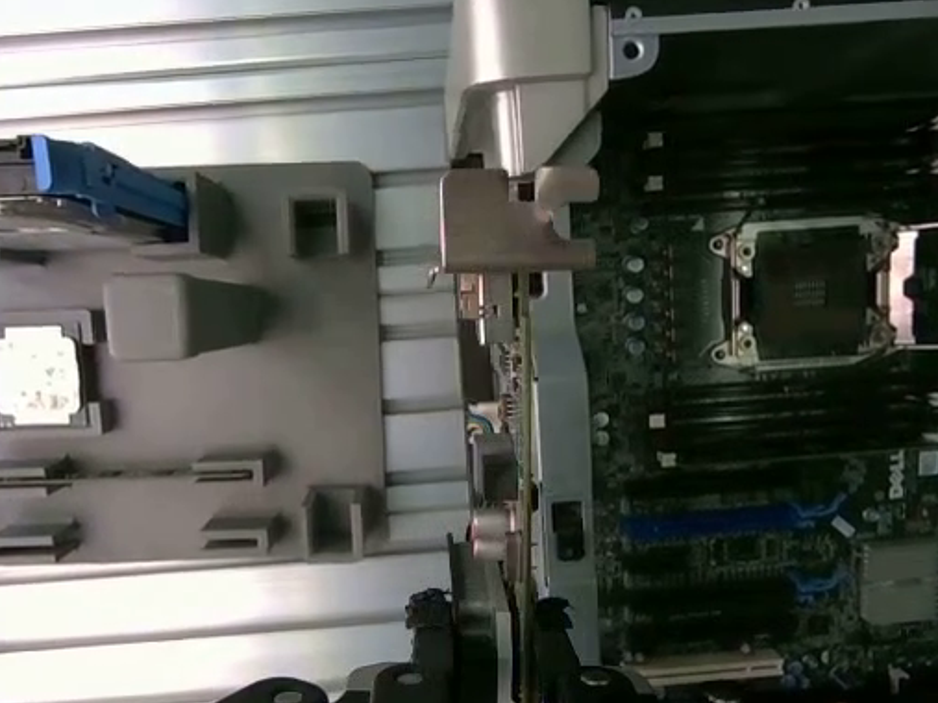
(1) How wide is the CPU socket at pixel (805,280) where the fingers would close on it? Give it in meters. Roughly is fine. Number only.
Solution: 0.08
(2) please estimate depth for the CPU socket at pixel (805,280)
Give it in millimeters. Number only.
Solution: 371
